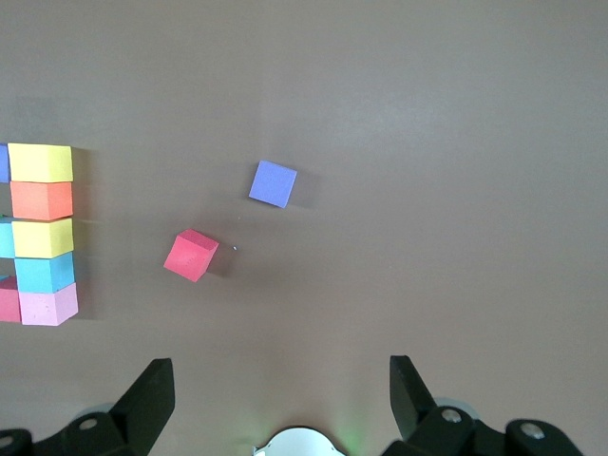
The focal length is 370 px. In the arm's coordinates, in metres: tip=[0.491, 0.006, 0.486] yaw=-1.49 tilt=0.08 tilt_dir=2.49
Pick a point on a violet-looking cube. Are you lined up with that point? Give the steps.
Violet-looking cube: pixel (273, 180)
Going straight down, the gripper lands at: (311, 215)
Offset right in the picture ≈ -0.058 m
Offset up in the picture ≈ 0.064 m
Picture right, in the arm's axes = (cos(yaw), sin(yaw)) = (cos(-1.49), sin(-1.49)) = (0.081, -0.997)
Picture up, in the arm's axes = (-sin(yaw), cos(yaw)) = (0.997, 0.081)
Move = offset right * picture right + offset up * picture up = -0.058 * (0.081, -0.997) + 0.064 * (0.997, 0.081) = (0.059, 0.063) m
Goal = tip + move = (0.491, 0.006) + (0.059, 0.063) = (0.550, 0.069) m
Length of the move = sqrt(0.059^2 + 0.063^2) = 0.086 m
Lined up (within 0.02 m)? 0.086 >= 0.02, so no
